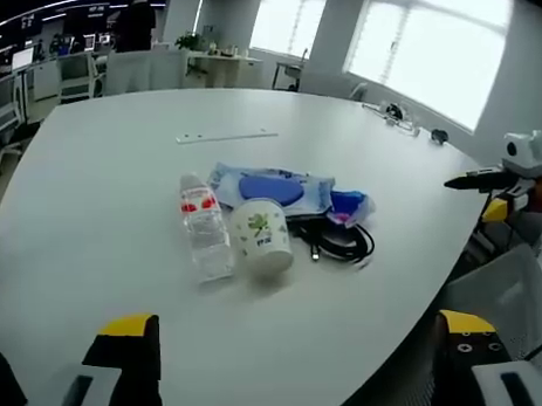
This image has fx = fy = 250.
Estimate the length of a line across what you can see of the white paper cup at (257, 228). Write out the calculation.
True size ≈ 9.6 cm
Opposite edges: (252, 200), (268, 276)
Apparent size = √((268 - 252)² + (276 - 200)²) = 78 px
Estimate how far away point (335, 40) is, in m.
2.592
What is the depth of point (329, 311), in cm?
27.7
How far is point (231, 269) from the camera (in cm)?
28.2
